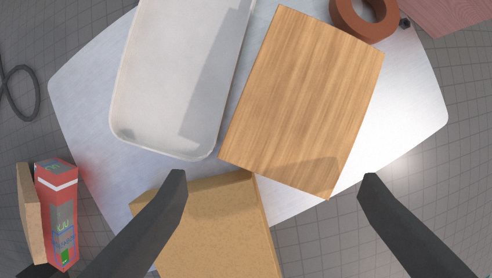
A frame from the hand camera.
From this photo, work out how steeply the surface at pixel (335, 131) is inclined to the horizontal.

~0°

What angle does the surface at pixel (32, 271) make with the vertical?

~0°

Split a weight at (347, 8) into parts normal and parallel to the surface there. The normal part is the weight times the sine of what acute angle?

~90°

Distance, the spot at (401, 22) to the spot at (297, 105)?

~5 inches

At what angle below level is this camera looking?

~83°

